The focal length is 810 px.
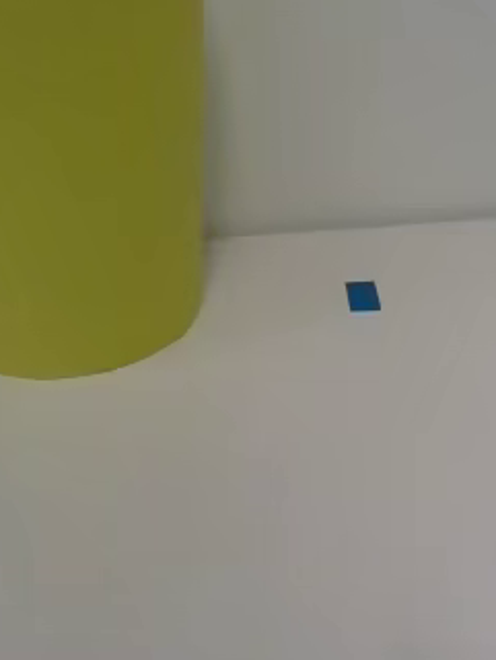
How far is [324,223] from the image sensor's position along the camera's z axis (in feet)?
2.009

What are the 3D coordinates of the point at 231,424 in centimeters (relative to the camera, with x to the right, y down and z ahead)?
(-0.9, 4.8, 41.3)

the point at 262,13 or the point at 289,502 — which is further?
the point at 262,13

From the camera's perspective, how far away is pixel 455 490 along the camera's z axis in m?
0.355

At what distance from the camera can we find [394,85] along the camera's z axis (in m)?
0.552

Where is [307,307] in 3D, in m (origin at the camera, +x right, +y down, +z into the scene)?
(0.037, -0.014, 0.510)

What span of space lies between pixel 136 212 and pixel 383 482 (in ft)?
0.618

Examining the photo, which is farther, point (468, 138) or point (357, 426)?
point (468, 138)

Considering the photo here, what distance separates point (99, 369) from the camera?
471 mm

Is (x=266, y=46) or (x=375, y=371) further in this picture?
(x=266, y=46)

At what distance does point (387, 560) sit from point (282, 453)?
3.22 inches

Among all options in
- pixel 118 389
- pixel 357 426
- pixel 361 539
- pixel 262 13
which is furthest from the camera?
pixel 262 13

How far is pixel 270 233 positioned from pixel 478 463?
11.61 inches

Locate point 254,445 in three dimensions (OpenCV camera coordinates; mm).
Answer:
(3, 56, 398)

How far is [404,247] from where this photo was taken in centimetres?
57.3

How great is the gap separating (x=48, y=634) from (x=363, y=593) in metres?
0.123

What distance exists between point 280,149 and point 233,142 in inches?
1.35

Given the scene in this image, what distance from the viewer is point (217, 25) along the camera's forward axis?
0.533 metres

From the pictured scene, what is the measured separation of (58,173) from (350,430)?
0.634 feet

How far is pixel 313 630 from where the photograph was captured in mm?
301

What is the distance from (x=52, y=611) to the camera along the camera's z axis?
0.323 m

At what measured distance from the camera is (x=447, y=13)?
0.521 meters

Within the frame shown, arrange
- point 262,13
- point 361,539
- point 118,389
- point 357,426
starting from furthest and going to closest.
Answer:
point 262,13, point 118,389, point 357,426, point 361,539
